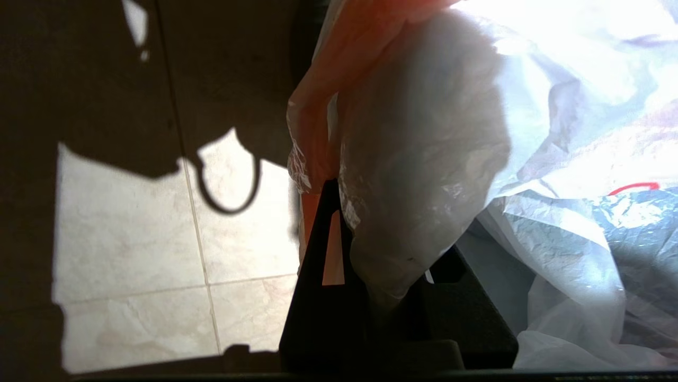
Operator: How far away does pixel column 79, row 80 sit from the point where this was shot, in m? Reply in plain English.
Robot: I'd say 0.289 m.
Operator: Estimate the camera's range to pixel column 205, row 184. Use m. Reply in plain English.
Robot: Depth: 0.355 m.
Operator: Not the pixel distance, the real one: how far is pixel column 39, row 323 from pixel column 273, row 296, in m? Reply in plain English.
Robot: Roughly 0.255 m.
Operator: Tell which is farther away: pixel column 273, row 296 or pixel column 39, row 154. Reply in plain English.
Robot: The farther one is pixel column 273, row 296.
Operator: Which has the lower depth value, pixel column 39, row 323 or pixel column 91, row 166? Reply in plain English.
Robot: Pixel column 91, row 166, I think.
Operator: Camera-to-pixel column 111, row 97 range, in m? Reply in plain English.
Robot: I'd say 0.300 m.
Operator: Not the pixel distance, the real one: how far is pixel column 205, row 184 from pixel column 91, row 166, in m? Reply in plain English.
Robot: Close to 0.102 m.
